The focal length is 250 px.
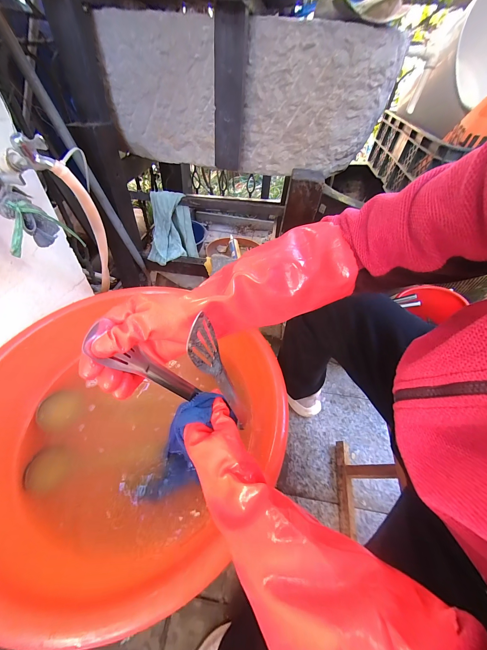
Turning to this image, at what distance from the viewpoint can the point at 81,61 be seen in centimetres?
56.8

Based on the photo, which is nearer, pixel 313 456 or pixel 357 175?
pixel 313 456

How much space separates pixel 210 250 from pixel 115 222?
0.65 meters

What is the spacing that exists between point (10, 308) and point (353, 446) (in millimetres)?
937

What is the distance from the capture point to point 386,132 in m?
0.92

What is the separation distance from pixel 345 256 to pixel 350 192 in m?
1.19

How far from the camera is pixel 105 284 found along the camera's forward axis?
720mm

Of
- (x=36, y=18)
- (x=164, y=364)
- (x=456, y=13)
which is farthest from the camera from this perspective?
(x=456, y=13)

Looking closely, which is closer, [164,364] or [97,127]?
[164,364]

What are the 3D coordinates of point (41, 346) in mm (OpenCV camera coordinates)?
(-456, 45, 543)

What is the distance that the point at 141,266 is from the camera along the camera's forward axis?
3.054ft

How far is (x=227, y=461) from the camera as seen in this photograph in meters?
0.31

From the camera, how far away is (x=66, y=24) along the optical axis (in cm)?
50.3

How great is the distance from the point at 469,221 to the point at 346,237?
0.357 ft

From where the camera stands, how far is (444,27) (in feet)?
3.94

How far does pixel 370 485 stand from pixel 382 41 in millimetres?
1073

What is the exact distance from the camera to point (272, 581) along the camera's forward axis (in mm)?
220

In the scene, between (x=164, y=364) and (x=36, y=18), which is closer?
(x=164, y=364)

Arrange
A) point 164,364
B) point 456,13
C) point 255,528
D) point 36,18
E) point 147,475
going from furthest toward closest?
point 456,13 → point 36,18 → point 147,475 → point 164,364 → point 255,528

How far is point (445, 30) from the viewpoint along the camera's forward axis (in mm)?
1226

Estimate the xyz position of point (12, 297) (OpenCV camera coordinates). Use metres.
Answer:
(-0.496, -0.062, 0.507)

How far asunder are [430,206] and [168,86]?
0.74 metres

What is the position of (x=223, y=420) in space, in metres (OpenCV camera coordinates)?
(-0.029, 0.129, 0.350)
